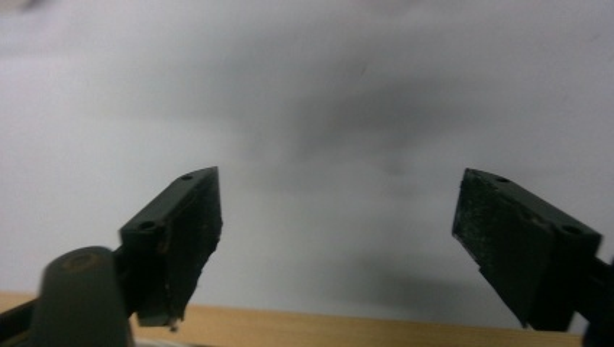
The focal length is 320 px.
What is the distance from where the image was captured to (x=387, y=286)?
14.9cm

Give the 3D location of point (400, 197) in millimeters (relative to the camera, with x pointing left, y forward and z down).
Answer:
(-41, 137, 11)

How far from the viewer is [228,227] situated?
0.152 metres

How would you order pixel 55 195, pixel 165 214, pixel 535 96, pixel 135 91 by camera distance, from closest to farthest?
pixel 165 214
pixel 535 96
pixel 135 91
pixel 55 195

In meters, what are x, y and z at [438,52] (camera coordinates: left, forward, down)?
(-0.050, 0.119, -0.046)

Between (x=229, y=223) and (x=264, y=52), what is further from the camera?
(x=229, y=223)

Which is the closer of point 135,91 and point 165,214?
point 165,214

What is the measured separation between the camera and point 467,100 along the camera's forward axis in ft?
0.402

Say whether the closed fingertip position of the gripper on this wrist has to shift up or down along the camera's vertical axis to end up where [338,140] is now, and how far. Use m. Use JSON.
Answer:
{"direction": "up", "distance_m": 0.020}

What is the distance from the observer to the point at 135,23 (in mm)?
132

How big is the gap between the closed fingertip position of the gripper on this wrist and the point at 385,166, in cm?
3.4

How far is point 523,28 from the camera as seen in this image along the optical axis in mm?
113

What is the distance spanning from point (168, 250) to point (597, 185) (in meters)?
0.157

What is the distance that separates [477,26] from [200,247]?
0.122 meters

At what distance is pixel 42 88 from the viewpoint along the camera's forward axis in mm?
146

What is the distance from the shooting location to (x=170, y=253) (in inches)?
2.70

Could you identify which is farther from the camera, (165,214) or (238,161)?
(238,161)

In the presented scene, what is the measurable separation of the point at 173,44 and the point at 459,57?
4.55 inches

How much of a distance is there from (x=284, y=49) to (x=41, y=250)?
17.2 centimetres

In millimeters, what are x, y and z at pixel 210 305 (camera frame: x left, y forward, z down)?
(51, 166, 70)

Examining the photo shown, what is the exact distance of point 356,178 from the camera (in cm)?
13.7

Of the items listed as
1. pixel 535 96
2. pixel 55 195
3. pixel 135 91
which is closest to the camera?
pixel 535 96

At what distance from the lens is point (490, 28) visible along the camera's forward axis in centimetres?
11.5

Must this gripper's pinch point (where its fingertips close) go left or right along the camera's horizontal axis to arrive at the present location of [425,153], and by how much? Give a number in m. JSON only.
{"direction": "right", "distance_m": 0.040}

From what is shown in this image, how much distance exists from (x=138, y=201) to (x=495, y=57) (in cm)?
16.9

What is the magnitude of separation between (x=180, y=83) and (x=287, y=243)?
87mm

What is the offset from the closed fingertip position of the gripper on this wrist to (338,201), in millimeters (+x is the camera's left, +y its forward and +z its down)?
(-5, 29, 6)
